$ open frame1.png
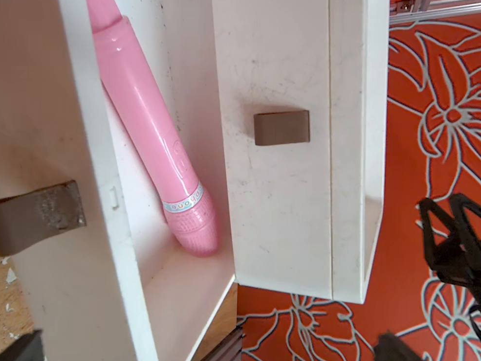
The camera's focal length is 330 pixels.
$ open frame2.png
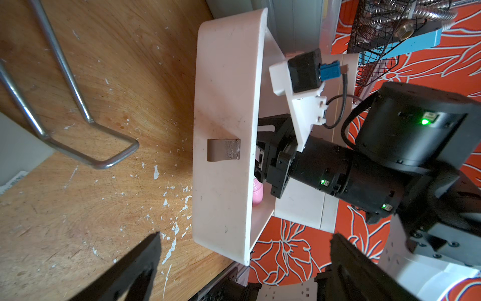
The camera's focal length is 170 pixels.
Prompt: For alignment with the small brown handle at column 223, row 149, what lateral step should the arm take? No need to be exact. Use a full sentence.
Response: The lateral move that lines the hand up with the small brown handle at column 223, row 149 is 2 cm left.

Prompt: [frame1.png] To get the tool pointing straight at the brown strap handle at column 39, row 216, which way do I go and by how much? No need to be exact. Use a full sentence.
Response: The alignment correction needed for the brown strap handle at column 39, row 216 in the gripper's frame is 7 cm left and 1 cm up.

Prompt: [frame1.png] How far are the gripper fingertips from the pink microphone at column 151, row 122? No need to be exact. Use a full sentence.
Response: The separation between the fingertips and the pink microphone at column 151, row 122 measures 16 cm.

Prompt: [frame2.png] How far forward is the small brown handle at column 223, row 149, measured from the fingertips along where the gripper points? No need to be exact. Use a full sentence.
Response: Along the gripper's pointing direction, the small brown handle at column 223, row 149 lies ahead of the fingertips by 8 cm.

